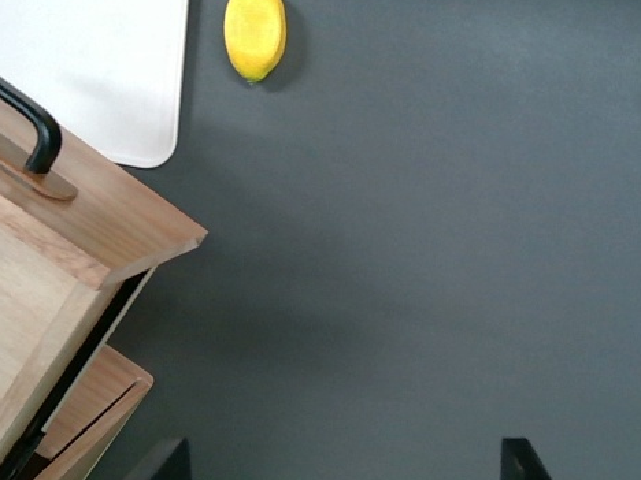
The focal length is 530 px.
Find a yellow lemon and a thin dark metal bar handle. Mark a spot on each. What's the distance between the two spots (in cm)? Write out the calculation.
Yellow lemon: pixel (255, 7), depth ~ 47.7 cm
Thin dark metal bar handle: pixel (45, 151), depth ~ 29.2 cm
Offset across the image ~ 18.7 cm
Depth offset = 47.7 - 29.2 = 18.5 cm
Distance = sqrt(offset across the image**2 + depth offset**2) = sqrt(18.7**2 + 18.5**2) = 26.3 cm
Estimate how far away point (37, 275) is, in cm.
36.8
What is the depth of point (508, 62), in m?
0.518
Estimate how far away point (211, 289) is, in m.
0.588
